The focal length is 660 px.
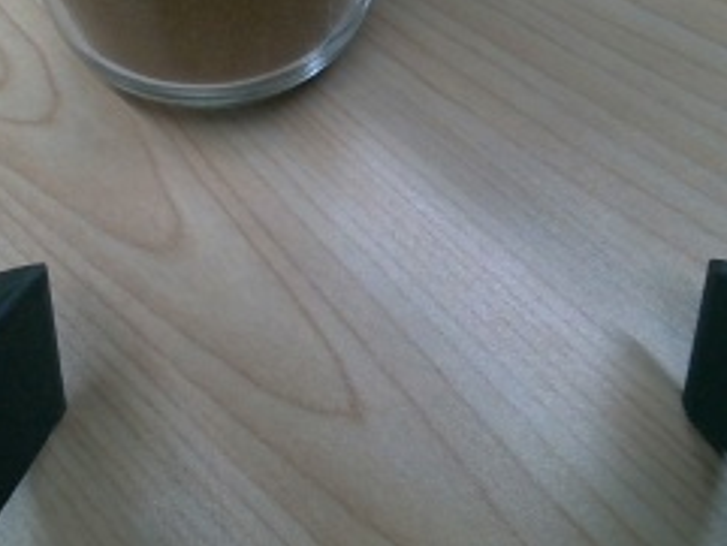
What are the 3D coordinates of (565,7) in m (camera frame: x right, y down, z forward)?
(0.053, -0.070, 0.174)

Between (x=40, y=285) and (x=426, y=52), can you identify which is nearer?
(x=40, y=285)

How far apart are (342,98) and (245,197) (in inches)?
1.40

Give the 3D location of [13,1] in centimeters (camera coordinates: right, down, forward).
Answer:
(-9.2, -7.1, 16.1)

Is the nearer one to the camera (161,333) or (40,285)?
(40,285)

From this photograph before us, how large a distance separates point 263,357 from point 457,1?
10.8 centimetres

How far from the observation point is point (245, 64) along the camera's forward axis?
0.136m

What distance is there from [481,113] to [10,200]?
108 millimetres

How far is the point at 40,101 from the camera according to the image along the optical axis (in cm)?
14.8

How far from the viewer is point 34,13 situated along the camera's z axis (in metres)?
0.160

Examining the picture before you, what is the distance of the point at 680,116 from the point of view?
0.523ft

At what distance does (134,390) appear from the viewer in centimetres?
12.1

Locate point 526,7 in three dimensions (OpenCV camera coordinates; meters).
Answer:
(0.042, -0.070, 0.172)

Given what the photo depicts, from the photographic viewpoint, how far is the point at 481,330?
132mm

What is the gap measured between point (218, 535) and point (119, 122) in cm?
9.2

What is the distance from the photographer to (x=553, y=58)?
0.165 m

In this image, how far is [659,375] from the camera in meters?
0.131

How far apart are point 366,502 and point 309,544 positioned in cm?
1.2

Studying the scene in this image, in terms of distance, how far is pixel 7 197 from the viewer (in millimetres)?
136

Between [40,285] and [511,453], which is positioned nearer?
[40,285]

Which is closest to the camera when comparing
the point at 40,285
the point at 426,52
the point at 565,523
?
the point at 40,285

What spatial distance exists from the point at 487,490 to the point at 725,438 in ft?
0.134

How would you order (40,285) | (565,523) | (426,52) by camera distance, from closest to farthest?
(40,285) → (565,523) → (426,52)
